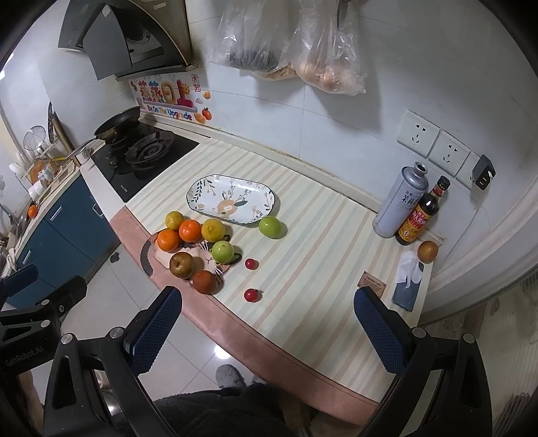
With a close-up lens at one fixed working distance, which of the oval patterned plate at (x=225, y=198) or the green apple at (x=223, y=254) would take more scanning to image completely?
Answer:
the oval patterned plate
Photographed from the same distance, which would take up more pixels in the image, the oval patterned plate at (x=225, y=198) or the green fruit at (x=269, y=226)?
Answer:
the oval patterned plate
